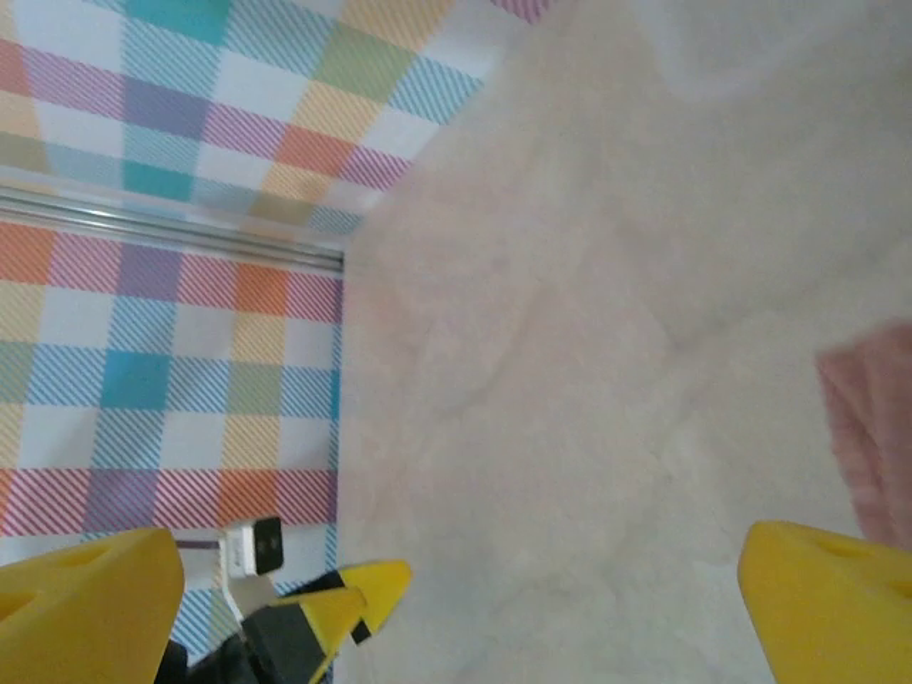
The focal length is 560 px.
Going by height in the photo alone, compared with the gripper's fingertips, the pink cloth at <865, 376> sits higher.
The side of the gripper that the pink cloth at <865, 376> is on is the right.
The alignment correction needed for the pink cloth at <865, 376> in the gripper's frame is 19 centimeters right and 5 centimeters down.
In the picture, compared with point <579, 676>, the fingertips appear higher.
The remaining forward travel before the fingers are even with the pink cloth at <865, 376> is 15 centimeters.
